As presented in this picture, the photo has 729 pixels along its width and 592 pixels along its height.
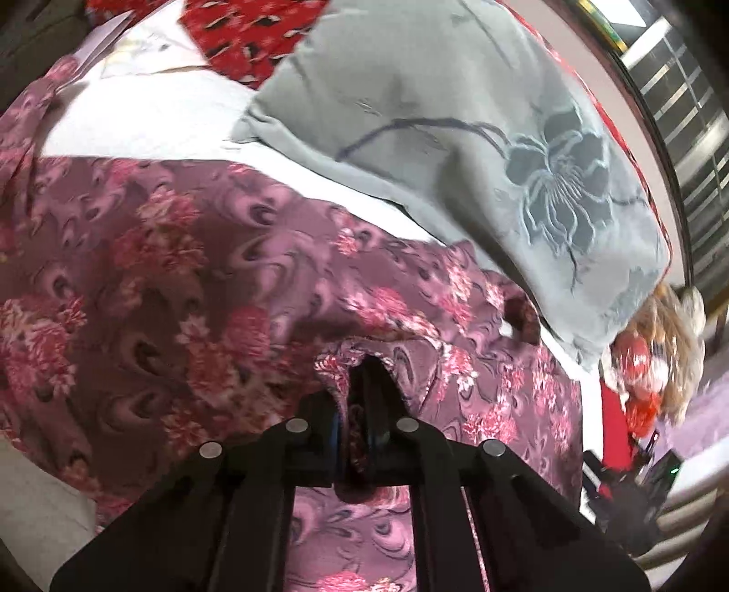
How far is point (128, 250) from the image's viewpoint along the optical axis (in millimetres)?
102

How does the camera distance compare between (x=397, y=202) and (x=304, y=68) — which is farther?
(x=397, y=202)

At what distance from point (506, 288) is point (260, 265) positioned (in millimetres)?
214

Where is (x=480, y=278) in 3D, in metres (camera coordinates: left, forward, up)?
(-0.100, 0.204, 0.016)

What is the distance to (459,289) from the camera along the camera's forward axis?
0.189m

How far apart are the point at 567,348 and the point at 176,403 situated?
45.3 cm

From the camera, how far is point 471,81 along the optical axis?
0.492 ft

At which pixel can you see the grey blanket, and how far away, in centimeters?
(455, 136), 17.7 centimeters

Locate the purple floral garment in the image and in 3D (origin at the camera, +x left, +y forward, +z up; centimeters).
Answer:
[191, 283], at (7.3, 11.4, 0.8)

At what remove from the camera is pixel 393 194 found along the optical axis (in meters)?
0.221

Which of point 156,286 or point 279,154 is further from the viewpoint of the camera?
point 279,154

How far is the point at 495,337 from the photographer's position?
204 millimetres

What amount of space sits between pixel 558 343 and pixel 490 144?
29.6cm

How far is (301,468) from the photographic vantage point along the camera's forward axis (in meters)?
0.063

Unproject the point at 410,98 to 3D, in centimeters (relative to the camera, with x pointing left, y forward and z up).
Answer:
(-4.2, 16.3, 14.5)

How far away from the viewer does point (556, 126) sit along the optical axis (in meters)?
0.160

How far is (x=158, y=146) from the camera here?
0.150m

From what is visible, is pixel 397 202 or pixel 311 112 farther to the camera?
pixel 397 202

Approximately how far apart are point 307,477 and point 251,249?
0.101 m
